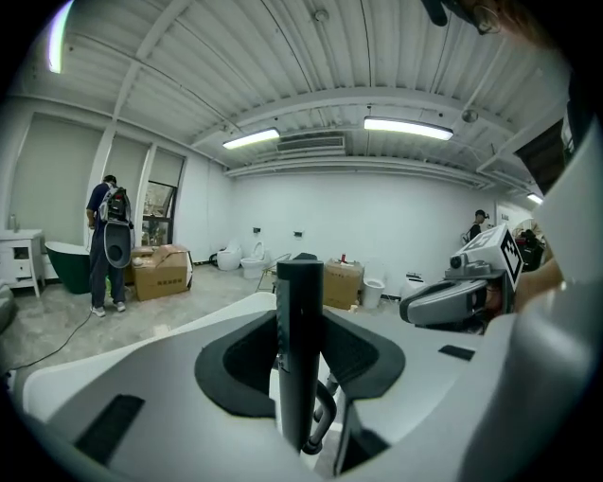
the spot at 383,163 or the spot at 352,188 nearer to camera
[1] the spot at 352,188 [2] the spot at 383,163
2
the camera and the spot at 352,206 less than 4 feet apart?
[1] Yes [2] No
2
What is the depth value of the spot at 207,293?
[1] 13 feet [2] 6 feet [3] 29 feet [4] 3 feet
2
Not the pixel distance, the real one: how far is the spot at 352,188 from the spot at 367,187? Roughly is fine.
1 foot.
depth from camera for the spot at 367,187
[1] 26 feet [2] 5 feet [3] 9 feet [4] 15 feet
3
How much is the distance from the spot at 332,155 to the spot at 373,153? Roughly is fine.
3 feet.
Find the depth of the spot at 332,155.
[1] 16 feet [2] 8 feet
2
